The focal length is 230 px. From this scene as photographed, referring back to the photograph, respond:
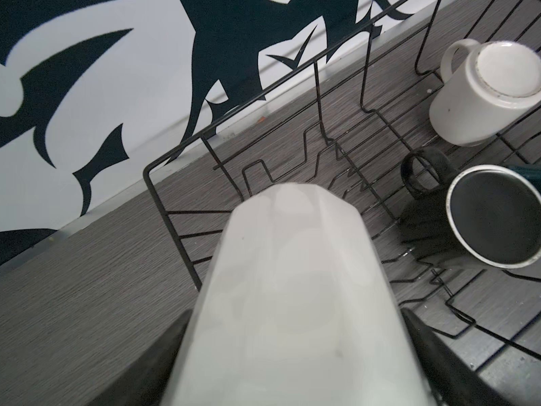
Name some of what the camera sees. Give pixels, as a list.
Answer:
- faceted white mug [289,298]

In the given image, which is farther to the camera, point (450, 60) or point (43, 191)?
point (43, 191)

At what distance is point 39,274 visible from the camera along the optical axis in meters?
0.361

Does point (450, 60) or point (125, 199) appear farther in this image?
point (125, 199)

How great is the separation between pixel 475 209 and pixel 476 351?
19.0cm

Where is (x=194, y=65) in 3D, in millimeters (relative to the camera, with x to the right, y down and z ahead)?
(-90, -158, 283)

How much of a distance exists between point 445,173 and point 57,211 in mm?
502

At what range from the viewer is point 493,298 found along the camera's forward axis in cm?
25.1

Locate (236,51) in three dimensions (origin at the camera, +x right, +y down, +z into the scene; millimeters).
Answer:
(-43, -183, 293)

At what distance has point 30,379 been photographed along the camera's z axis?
329 mm

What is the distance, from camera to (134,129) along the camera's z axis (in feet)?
1.046

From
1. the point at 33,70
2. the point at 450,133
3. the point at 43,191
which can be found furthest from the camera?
the point at 43,191

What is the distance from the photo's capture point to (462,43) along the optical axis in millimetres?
239

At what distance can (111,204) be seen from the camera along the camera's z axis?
394 millimetres

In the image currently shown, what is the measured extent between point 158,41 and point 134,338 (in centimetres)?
33.2

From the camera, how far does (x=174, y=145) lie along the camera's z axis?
0.374 metres

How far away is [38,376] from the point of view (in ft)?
1.076

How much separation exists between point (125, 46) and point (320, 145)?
24.8 centimetres
